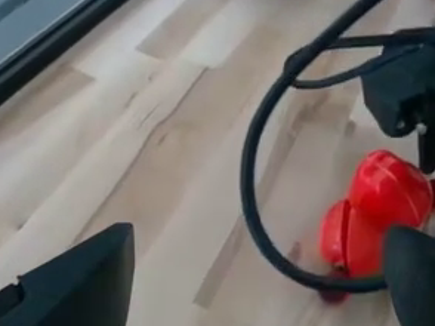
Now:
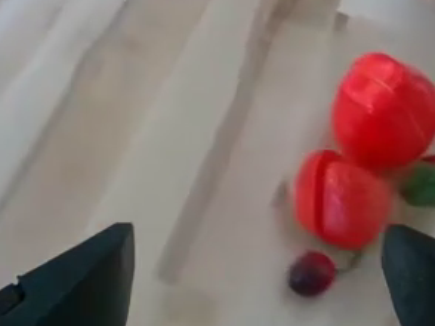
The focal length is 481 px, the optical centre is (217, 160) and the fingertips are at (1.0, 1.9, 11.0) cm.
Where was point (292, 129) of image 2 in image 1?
[310, 200]
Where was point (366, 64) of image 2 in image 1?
[376, 157]
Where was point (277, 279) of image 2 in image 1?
[295, 302]
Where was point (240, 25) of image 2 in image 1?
[272, 122]
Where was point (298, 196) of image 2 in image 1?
[324, 231]
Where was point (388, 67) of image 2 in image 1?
[392, 161]
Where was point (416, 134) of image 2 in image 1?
[412, 211]
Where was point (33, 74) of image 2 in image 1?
[112, 140]
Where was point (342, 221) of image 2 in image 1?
[351, 260]
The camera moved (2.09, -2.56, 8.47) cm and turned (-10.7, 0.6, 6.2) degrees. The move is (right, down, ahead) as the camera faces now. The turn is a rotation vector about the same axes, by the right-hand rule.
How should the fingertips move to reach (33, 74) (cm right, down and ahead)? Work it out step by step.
In image 1: (112, 140)
Lens distortion: small
Without the rotation = (112, 140) rotated by (10.7, -0.6, -6.2) degrees = (98, 60)
Shift in x = 98 - 33 = 65 px
Pixels from centre = 98 - 217 = -119 px
Depth = (focal length * move right - pixels from centre * move ahead) / shift = (481 * 2.09 - (-119) * 8.47) / 65 = (1005.29 - (-1007.93)) / 65 = 2013.22 / 65 = 31.0 cm
Right of the camera = (x - centre x) * depth / focal length = (33 - 217) * 31.0 / 481 = -11.9 cm
Down from the camera = (y - centre y) * depth / focal length = (74 - 160) * 31.0 / 481 = -5.5 cm
Offset = (right, down, depth) - fingertips = (-11.9, -5.5, 31.0) - (1.0, 1.9, 11.0) = (-12.9, -7.4, 20.0) cm
Between the fingers? no
